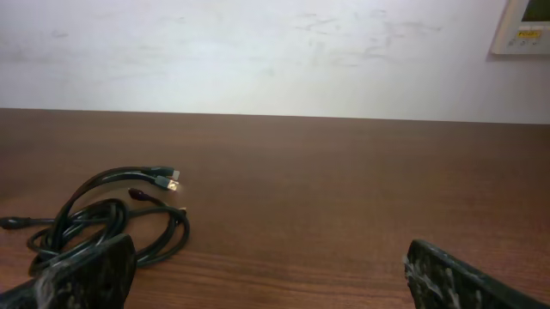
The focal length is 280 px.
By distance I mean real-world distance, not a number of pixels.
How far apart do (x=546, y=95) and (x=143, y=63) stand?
2.722 ft

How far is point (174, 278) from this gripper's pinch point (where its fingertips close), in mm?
224

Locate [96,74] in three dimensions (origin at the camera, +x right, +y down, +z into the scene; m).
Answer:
(-0.399, -0.180, 0.627)

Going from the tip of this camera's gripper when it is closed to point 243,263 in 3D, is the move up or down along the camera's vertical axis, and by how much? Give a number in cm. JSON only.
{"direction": "down", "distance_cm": 8.0}

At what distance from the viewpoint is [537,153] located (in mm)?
476

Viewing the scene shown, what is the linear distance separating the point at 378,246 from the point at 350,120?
348mm

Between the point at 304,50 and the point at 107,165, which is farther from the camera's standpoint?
the point at 304,50

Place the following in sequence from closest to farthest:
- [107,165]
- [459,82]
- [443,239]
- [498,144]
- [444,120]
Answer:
[443,239] < [107,165] < [498,144] < [459,82] < [444,120]

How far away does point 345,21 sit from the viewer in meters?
0.522

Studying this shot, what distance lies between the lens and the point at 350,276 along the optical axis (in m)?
0.274

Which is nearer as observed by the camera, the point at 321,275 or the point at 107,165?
the point at 321,275

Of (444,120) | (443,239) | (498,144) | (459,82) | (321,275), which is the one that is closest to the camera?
(321,275)

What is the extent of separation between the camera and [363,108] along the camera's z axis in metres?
0.601

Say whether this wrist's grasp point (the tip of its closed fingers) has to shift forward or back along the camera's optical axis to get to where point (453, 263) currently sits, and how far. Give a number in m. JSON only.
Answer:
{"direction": "back", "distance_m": 0.021}

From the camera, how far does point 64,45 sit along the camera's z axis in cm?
60.3

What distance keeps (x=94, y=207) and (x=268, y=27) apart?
0.427m

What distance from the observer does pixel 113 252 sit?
81mm

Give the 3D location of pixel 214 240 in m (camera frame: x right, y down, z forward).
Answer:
(-0.066, 0.100, 0.318)

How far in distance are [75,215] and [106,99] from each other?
42.1cm

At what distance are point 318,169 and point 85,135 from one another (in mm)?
473

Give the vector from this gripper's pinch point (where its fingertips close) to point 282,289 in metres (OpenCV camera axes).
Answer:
(0.009, 0.095, 0.169)

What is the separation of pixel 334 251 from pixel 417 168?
0.744 feet

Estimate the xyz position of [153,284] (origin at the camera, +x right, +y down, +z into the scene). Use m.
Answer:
(-0.116, 0.128, 0.270)

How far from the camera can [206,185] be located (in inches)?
16.07

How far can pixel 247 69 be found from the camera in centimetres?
58.6

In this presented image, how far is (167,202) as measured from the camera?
1.236 ft

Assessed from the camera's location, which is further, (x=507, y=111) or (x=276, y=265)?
(x=507, y=111)
